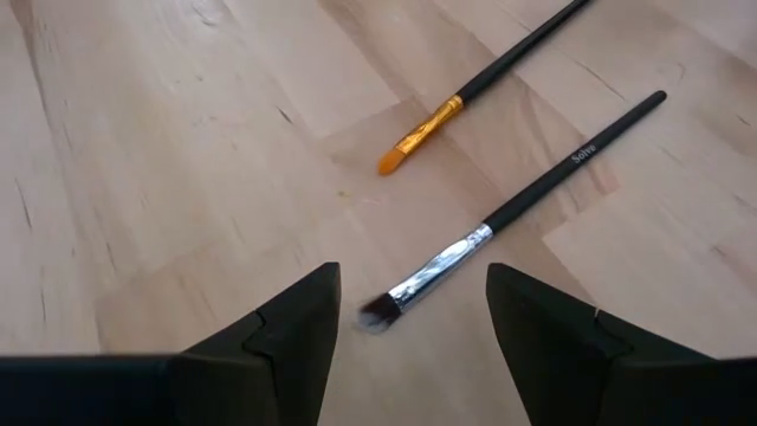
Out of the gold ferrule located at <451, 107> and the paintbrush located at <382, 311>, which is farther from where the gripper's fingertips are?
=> The gold ferrule.
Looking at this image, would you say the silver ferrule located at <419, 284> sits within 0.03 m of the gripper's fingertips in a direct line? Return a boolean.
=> True
